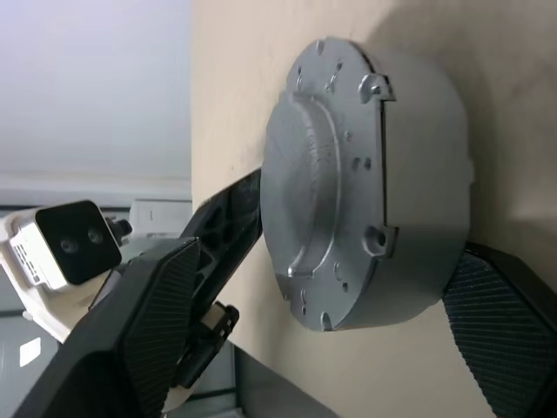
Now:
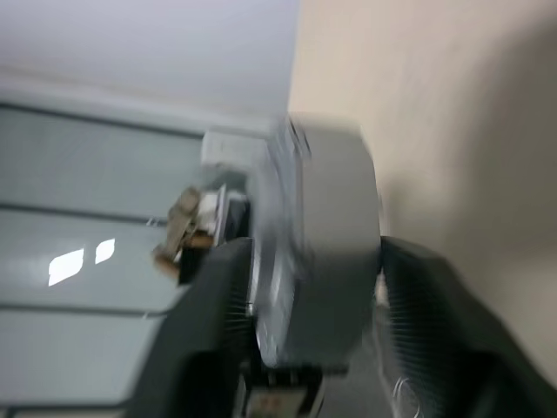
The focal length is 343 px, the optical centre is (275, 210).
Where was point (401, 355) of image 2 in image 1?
on the gripper
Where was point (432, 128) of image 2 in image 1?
hidden
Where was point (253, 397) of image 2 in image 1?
out of view
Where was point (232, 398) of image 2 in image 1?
on the gripper
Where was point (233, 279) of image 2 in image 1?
on the gripper
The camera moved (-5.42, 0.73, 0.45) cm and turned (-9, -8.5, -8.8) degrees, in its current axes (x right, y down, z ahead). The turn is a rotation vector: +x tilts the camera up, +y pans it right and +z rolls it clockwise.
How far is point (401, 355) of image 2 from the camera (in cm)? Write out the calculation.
In image 1: it moves with the camera, so can't triangulate
Depth by eye ≈ 7.9 cm
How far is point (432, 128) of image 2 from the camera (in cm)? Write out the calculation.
In image 1: hidden, so can't triangulate
Depth by eye ≈ 21.6 cm
